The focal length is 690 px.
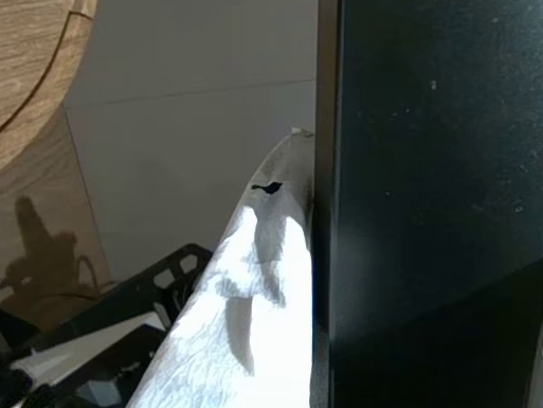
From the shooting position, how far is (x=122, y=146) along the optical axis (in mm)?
1209

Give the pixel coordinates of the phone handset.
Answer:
[449, 67]

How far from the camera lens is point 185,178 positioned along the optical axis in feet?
3.814

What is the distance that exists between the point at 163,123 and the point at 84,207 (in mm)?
325

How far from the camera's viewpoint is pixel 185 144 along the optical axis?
1.139 m

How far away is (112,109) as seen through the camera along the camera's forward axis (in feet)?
3.912

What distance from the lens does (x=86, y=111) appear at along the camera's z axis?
4.016 feet

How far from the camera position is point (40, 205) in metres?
1.301

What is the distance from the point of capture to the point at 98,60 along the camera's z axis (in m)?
1.170

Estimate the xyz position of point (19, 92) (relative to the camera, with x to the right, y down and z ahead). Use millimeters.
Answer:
(-172, -78, 502)

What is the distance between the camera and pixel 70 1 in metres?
0.543

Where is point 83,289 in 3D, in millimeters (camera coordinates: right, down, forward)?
(-354, 165, 1384)
